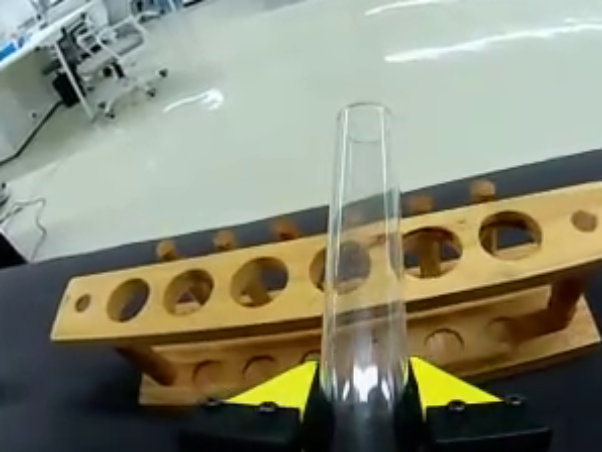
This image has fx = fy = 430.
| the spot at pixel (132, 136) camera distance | 2366 millimeters. |
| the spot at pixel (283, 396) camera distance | 101 millimeters. |
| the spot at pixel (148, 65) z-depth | 3173 millimeters. |
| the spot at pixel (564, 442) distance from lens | 141 millimeters. |
